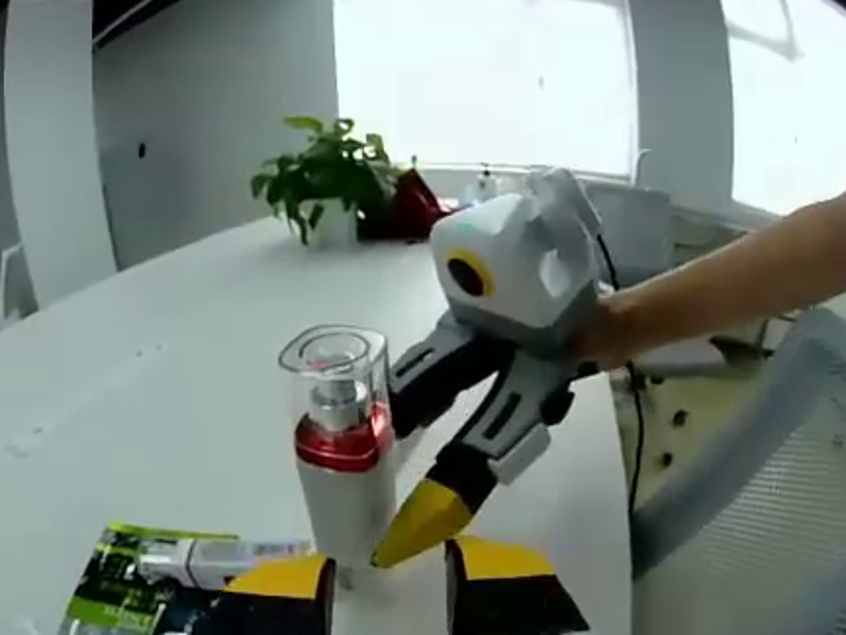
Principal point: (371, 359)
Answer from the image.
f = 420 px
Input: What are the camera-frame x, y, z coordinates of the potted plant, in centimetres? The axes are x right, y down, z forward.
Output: (-11.3, -39.6, 93.5)
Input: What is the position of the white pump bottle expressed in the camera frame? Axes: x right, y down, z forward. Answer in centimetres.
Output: (-1.0, 4.9, 16.6)
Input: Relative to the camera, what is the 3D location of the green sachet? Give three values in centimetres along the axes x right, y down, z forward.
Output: (-14.8, 15.6, 21.8)
